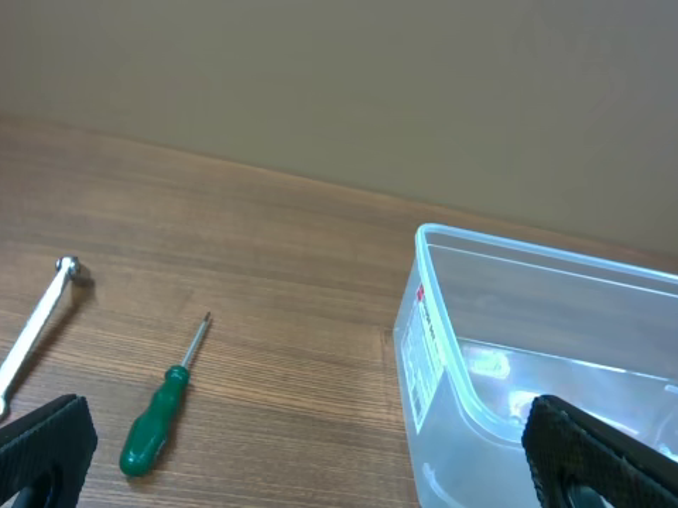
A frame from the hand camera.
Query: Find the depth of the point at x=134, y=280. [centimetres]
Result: 36.4
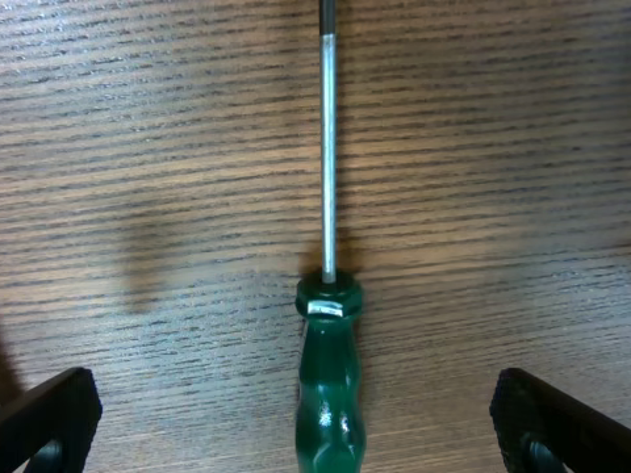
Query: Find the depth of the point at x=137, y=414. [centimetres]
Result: 12.4
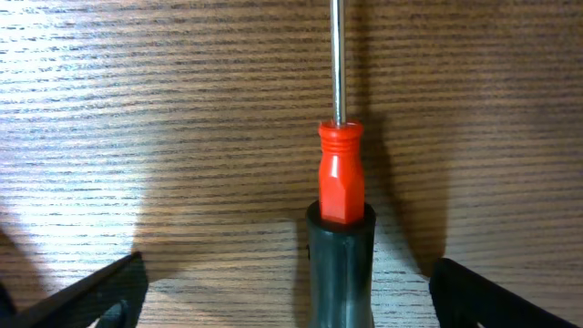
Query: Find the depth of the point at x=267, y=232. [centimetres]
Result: 9.2
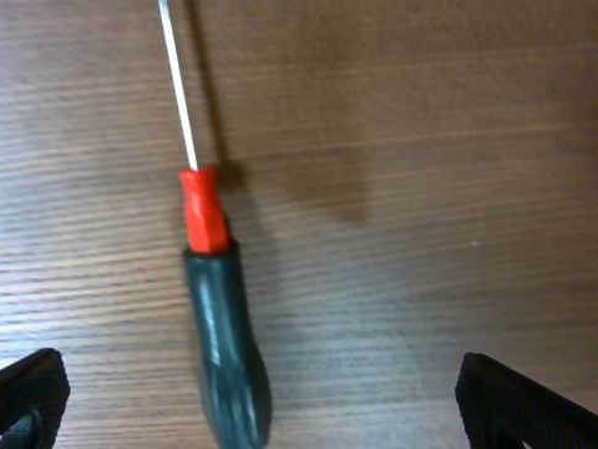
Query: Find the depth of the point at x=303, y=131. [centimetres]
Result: 12.5
